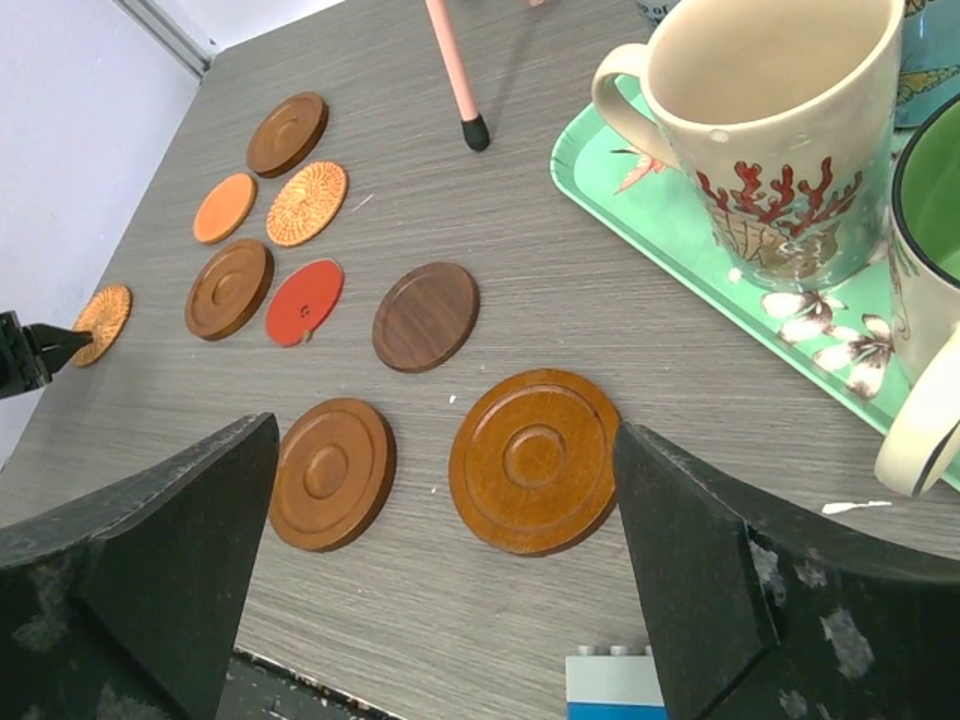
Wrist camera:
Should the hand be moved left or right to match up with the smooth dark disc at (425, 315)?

Easy: left.

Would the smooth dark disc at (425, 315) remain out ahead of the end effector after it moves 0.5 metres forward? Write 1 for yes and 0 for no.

0

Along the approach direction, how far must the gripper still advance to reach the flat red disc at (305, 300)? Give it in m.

Roughly 0.315 metres ahead of the tips.

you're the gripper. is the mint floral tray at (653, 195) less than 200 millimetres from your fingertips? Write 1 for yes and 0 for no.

0

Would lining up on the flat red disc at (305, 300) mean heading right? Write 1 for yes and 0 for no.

0

